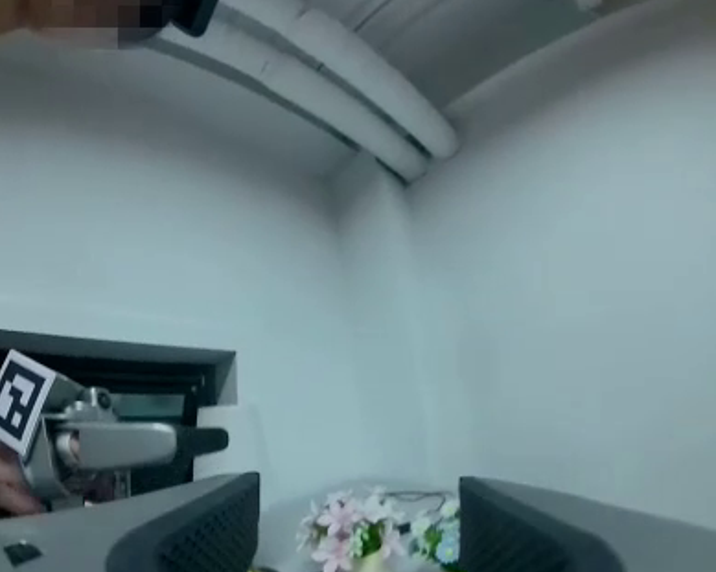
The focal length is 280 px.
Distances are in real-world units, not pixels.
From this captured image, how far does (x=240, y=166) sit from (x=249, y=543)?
1600mm

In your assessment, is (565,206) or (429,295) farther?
(429,295)

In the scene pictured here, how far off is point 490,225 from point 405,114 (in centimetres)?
64.1

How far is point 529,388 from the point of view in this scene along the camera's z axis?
0.92 m

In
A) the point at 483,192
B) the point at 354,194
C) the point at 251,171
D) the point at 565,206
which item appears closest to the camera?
the point at 565,206

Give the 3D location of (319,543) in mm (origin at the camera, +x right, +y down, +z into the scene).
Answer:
(-65, 421, 333)

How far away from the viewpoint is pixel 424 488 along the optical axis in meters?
0.86

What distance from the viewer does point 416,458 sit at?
3.095 feet

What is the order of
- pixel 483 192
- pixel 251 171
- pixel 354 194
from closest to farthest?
1. pixel 483 192
2. pixel 251 171
3. pixel 354 194

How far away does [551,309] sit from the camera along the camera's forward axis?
0.94 meters

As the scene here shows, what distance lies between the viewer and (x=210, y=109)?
1.28 metres

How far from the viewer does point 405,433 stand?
101.5 centimetres

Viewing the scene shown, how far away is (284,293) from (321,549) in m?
1.03

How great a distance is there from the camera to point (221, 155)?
1.32 metres

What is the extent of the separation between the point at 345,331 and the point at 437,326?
0.45 metres

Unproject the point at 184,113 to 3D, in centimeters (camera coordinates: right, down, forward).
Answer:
(-88.4, -94.7, 125.7)

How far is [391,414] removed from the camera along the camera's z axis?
109.0 centimetres

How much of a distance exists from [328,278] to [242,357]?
64.1cm

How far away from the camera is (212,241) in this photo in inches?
43.06

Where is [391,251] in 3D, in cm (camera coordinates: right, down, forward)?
(15.6, -16.7, 132.7)

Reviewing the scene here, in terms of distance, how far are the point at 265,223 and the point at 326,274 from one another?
0.40 metres

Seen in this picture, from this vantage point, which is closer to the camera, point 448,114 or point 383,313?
point 383,313

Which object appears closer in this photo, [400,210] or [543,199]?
[543,199]
